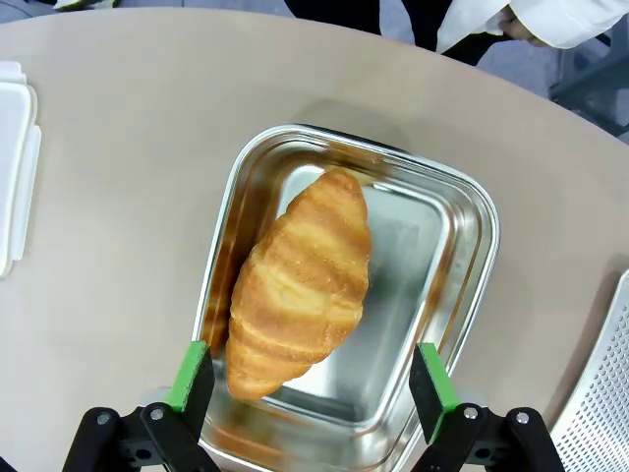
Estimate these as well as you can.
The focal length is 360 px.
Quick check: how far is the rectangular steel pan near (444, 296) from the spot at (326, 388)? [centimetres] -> 10.0 centimetres
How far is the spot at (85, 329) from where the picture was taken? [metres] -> 0.247 metres
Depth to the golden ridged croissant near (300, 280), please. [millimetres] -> 169 millimetres
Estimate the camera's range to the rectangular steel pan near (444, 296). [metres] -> 0.185 metres
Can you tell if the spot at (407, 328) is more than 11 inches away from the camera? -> No
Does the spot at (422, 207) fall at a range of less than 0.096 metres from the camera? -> No
